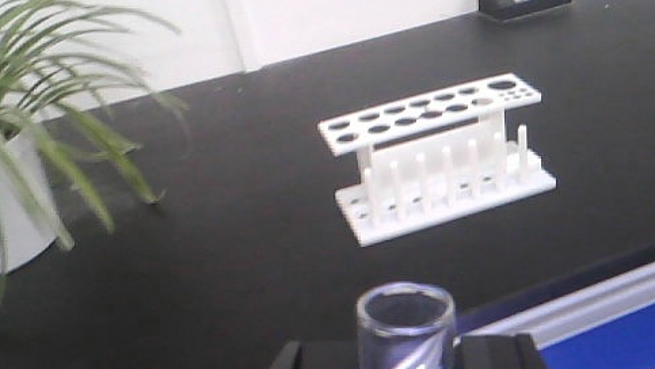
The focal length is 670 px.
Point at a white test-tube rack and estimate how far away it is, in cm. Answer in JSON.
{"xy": [427, 181], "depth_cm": 68.3}
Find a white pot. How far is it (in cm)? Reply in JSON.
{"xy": [30, 236], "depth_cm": 69.6}
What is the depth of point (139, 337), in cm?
58.0
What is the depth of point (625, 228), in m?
0.62
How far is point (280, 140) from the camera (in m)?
0.88
